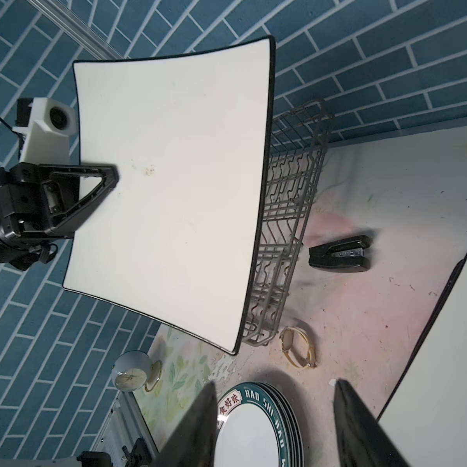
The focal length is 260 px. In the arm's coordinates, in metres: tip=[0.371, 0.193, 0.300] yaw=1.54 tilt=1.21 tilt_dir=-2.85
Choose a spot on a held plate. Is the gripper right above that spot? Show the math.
Held plate: pixel (171, 181)
Where the gripper would land: (440, 428)
Error right in the image ≈ -0.093 m
Error up in the image ≈ 0.152 m
Image right, in the arm's axes = (cos(yaw), sin(yaw)) = (cos(1.54), sin(1.54)) = (0.031, 1.000)
Image up, in the arm's axes = (-sin(yaw), cos(yaw)) = (-1.000, 0.031)
Move = error right × image right + error up × image up = -0.093 × (0.031, 1.000) + 0.152 × (-1.000, 0.031) = (-0.155, -0.088) m
Target = tip + move = (0.371, 0.193) + (-0.155, -0.088) = (0.216, 0.105) m
Distance to move = √((-0.155)² + (-0.088)²) = 0.178 m
Lined up (within 0.02 m)? 0.178 ≥ 0.02, so no
